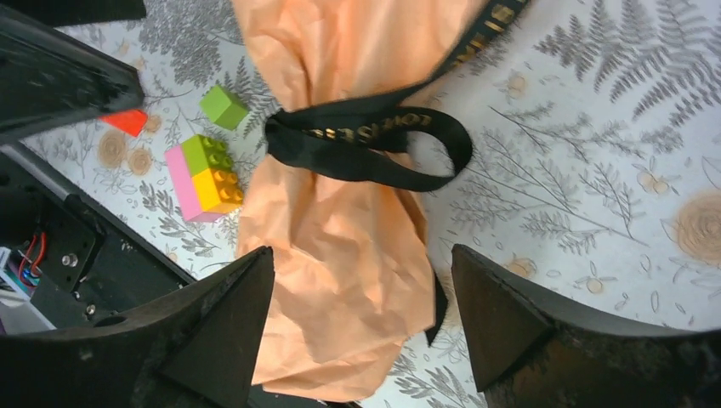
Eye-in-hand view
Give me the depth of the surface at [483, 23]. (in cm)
18.8cm
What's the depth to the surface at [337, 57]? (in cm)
23.4cm
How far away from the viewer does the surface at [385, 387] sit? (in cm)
27.7cm
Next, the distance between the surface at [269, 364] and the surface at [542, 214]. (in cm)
20.6cm
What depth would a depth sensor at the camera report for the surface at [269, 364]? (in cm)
22.7cm
